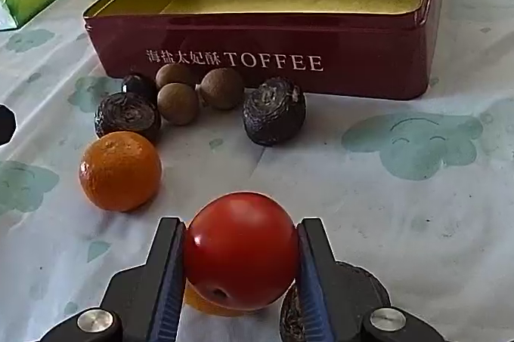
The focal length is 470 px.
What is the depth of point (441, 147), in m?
0.207
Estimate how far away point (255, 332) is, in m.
0.161
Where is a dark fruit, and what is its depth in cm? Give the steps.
Pixel: (274, 109)
Opposite edges: (270, 78), (278, 143)
Apparent size = sqrt((278 - 270)^2 + (143 - 78)^2) = 65 px
Real size ≈ 3.5 cm
Depth = focal length * real size / apparent size = 470 * 3.5 / 65 = 25.3 cm
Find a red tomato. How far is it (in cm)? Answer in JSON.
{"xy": [240, 246], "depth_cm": 10.7}
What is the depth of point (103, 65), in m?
0.337
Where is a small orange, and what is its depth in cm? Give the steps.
Pixel: (122, 167)
Opposite edges: (79, 171), (161, 171)
Apparent size = 161 - 79 = 82 px
Real size ≈ 4.1 cm
Depth = focal length * real size / apparent size = 470 * 4.1 / 82 = 23.5 cm
